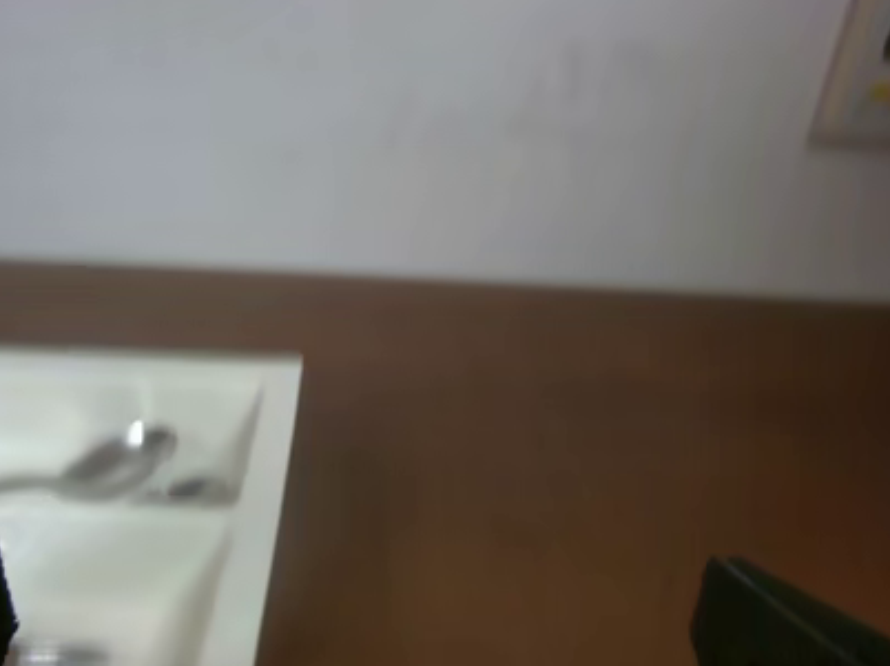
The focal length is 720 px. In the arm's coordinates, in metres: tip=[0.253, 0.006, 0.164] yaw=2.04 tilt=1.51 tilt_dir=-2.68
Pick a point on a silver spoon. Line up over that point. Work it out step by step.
Silver spoon: pixel (138, 450)
Spot straight below the gripper: below the picture
Offset right in the picture ≈ -0.104 m
Offset up in the picture ≈ 0.231 m
Picture right, in the arm's axes = (cos(yaw), sin(yaw)) = (cos(2.04), sin(2.04)) = (-0.452, 0.892)
Picture up, in the arm's axes = (-sin(yaw), cos(yaw)) = (-0.892, -0.452)
Move = offset right × picture right + offset up × picture up = -0.104 × (-0.452, 0.892) + 0.231 × (-0.892, -0.452) = (-0.159, -0.197) m
Goal = tip + move = (0.253, 0.006) + (-0.159, -0.197) = (0.094, -0.191) m
Distance to move = √((-0.159)² + (-0.197)²) = 0.253 m
Lined up to begin with (within 0.02 m)? 0.253 ≥ 0.02, so no
